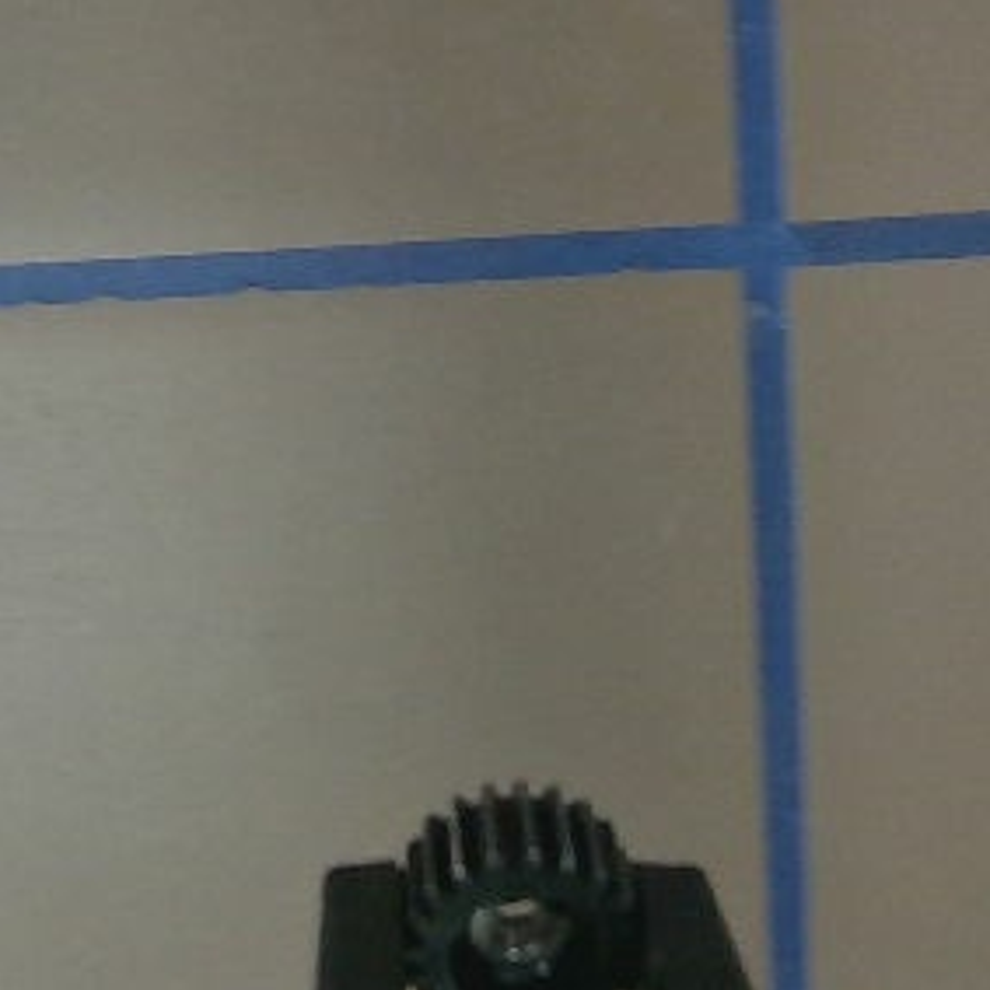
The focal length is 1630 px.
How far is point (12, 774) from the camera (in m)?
0.44
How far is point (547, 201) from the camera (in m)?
0.37
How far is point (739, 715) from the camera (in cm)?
40.0
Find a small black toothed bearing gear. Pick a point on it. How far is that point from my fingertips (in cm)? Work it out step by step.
Where the fingertips would meet: pixel (515, 970), depth ≈ 16.0 cm
Small black toothed bearing gear: pixel (515, 883), depth ≈ 14.0 cm
Ahead = object depth − fingertip depth = 14.0 − 16.0 = -2.0 cm
Right of the fingertips ≈ -0.1 cm
Down from the fingertips ≈ -1.5 cm
Straight-line distance = √(ahead² + right² + down²) = √((-2.0)² + (-0.1)² + (-1.5)²) = 2.5 cm
